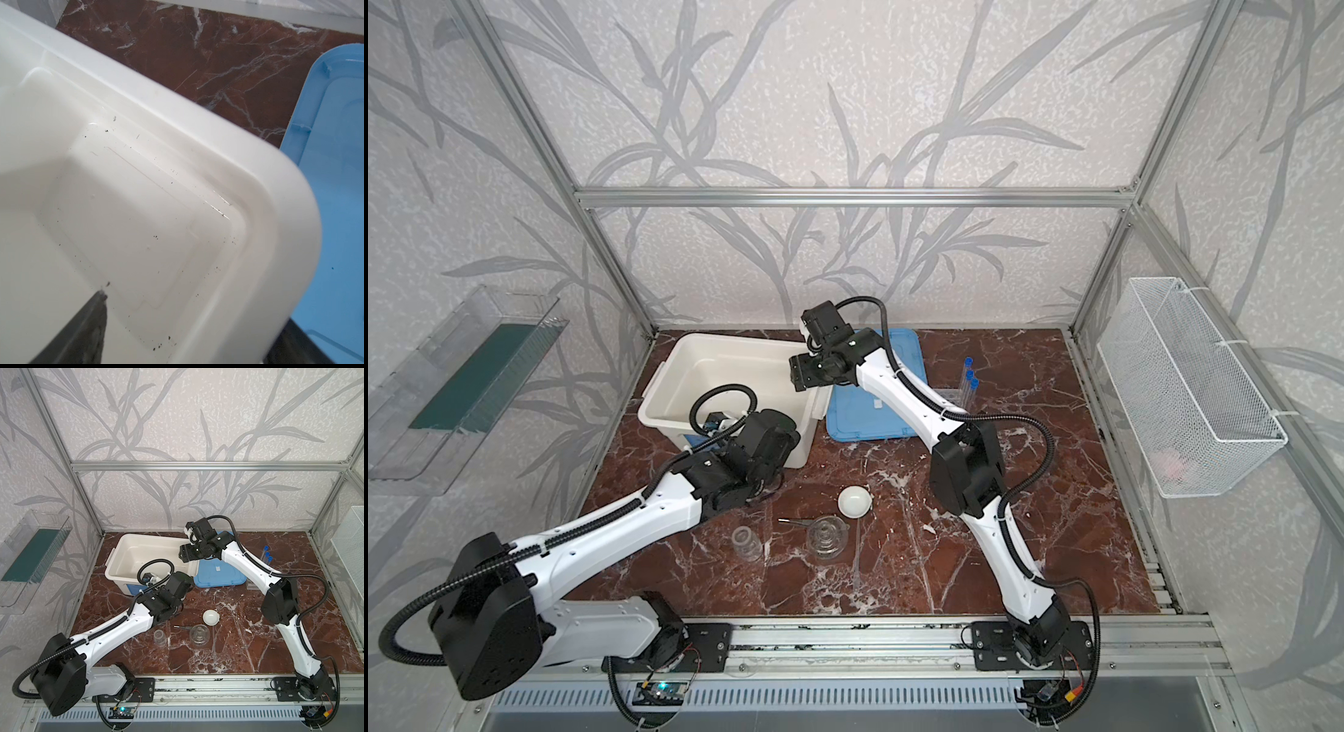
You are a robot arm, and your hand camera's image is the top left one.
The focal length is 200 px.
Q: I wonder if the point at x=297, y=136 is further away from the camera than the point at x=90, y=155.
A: No.
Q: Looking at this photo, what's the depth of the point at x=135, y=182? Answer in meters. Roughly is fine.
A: 0.28 m.
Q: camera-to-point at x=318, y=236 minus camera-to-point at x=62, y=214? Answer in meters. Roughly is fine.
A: -0.23 m.
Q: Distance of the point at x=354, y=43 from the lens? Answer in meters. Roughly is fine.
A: 0.24 m.
